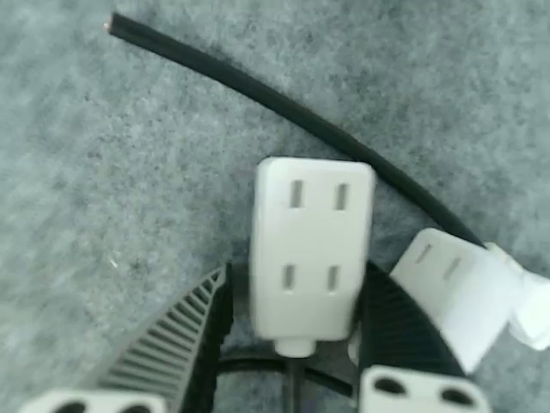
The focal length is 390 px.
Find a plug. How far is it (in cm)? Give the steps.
Pixel: (312, 202)
Endpoints: (302, 356), (316, 160)
Size in pixels = √((316 - 302)² + (356 - 160)²) = 196 px
True size ≈ 5.4 cm
Distance = focal length · true size / size in pixels = 390 · 5.4 / 196 = 10.7 cm
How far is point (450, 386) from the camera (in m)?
0.07
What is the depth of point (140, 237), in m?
0.11
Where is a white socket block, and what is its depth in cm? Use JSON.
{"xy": [467, 290], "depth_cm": 10.4}
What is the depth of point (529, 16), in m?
0.12
